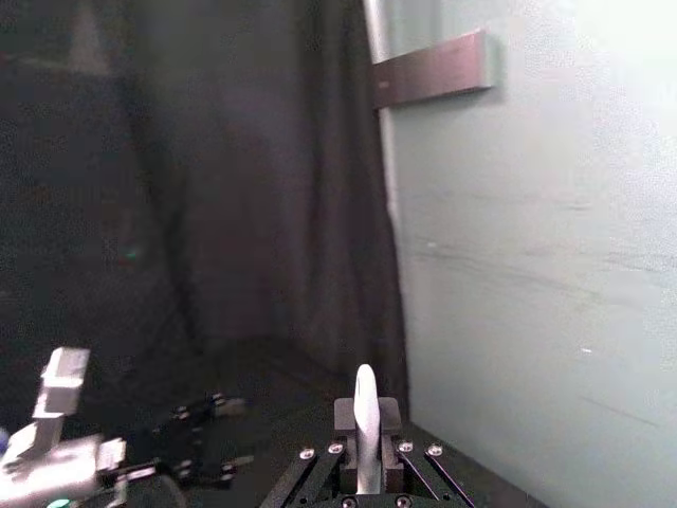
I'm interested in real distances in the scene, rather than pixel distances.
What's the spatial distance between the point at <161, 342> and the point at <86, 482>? 50 cm
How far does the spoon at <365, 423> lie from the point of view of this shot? 14 cm
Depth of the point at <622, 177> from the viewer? 59 cm
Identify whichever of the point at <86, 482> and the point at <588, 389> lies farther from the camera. the point at <588, 389>
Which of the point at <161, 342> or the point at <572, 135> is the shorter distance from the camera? the point at <572, 135>
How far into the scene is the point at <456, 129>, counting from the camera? 79 cm
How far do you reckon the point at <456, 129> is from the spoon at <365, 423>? 74 cm
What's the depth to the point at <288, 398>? 72 cm
